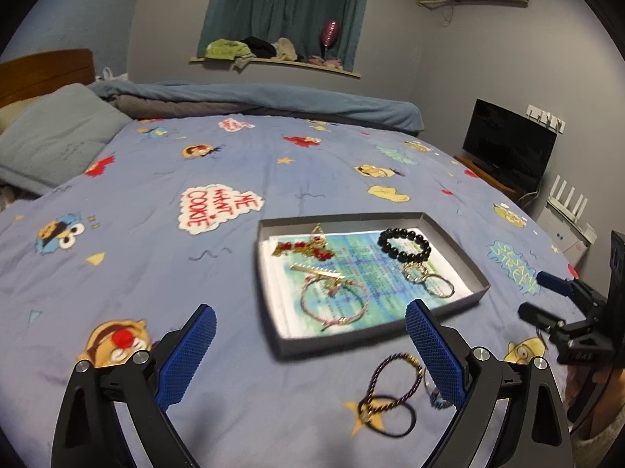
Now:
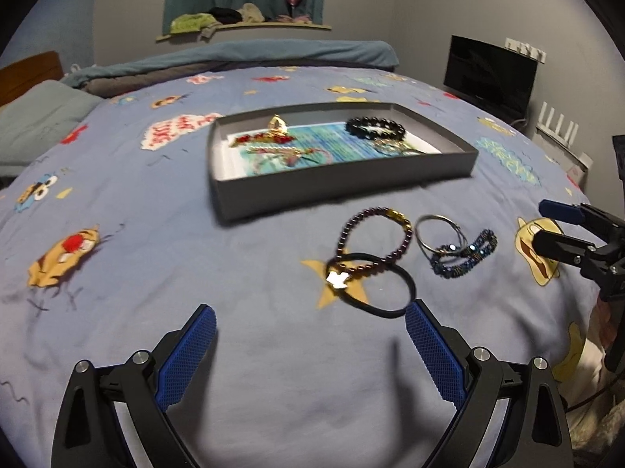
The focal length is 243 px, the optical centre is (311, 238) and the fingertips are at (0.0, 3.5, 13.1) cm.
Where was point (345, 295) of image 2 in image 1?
[369, 424]
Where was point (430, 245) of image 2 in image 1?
[431, 386]
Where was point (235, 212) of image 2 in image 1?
[291, 354]
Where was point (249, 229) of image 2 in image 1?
[302, 369]
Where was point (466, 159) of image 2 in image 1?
[479, 295]
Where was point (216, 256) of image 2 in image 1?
[277, 393]
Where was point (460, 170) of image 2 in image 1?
[471, 302]
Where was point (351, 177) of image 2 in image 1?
[384, 328]
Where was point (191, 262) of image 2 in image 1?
[256, 397]
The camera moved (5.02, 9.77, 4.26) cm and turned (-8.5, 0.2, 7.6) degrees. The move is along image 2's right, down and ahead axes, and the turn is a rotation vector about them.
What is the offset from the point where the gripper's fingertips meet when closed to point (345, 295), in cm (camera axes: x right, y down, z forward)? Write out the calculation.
In image 1: (369, 424)
Lens distortion: too large to triangulate
Estimated depth: about 14.2 cm
Right of the camera: about 2.1 cm
Down from the camera: about 3.5 cm
Offset = (right, down, depth) - fingertips = (2.1, 3.5, 14.2) - (0.0, 3.5, 13.1) = (2.1, 0.0, 1.1) cm
If I closed now, would that point be between the fingertips? maybe
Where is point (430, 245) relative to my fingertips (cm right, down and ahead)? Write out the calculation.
In image 1: (431, 386)
Lens distortion: too large to triangulate
Estimated depth: about 17.0 cm
Right of the camera: about 9.1 cm
Down from the camera: about 0.5 cm
Offset = (right, down, depth) - fingertips = (9.1, 0.5, 17.0) - (0.0, 3.5, 13.1) = (9.1, -3.0, 3.9) cm
If I closed now, would that point be between the fingertips? no
